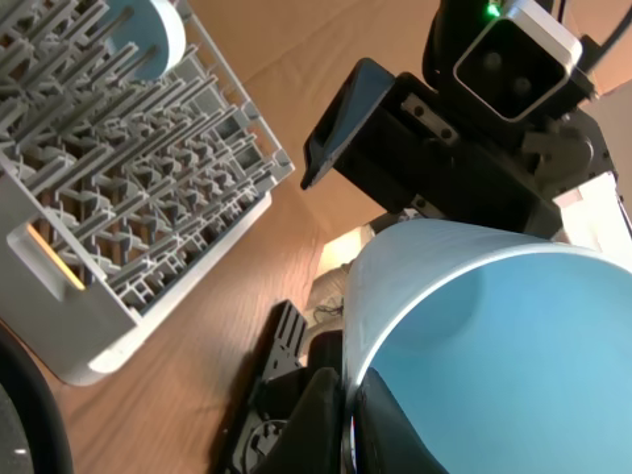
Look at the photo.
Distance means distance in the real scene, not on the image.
The vector from the point at (340, 84) to the point at (92, 427) has a length of 72.6 cm.
The z-distance from the camera to the point at (340, 84) is 87.3 cm.
The point at (121, 235) sits 47.2 cm from the camera.
The point at (522, 36) sits 18.7 cm from the camera.
From where the picture was taken, the point at (186, 357) is about 50.1 cm away.
From where the picture was taken, the point at (383, 113) is about 24.0 cm away.
